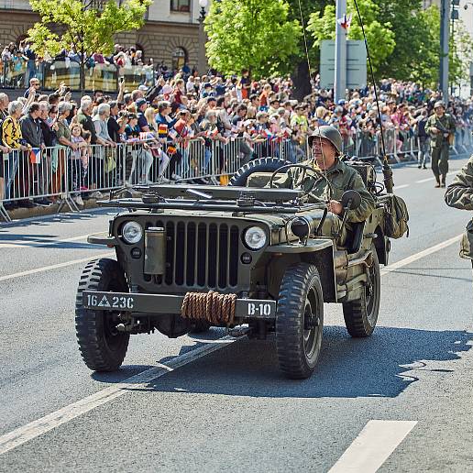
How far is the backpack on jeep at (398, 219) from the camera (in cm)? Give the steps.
Endpoints: (395, 194), (396, 239)
Physical size ≈ 33.9 cm
Size in the image = √((396 - 395)² + (239 - 194)²) = 45 px
Focal length ≈ 1380 px
Depth = focal length · physical size / size in the image = 1380 · 33.9 / 45 = 1039.6 cm
